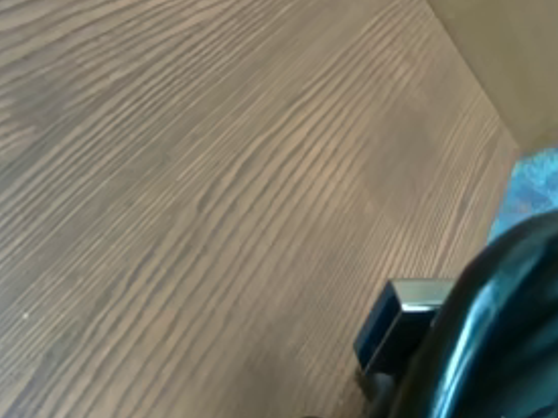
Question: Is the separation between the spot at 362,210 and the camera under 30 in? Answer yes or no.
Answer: yes

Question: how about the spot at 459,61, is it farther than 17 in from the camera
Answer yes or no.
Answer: yes

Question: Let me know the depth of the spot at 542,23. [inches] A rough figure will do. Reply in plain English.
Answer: The camera is separated from the spot at 542,23 by 29 in.

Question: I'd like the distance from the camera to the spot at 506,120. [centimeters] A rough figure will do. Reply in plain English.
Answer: The camera is separated from the spot at 506,120 by 84 cm.

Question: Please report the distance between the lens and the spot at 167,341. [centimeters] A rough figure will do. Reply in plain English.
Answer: The spot at 167,341 is at a depth of 42 cm.

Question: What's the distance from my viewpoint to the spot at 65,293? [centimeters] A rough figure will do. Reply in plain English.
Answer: The distance from the camera to the spot at 65,293 is 38 cm.

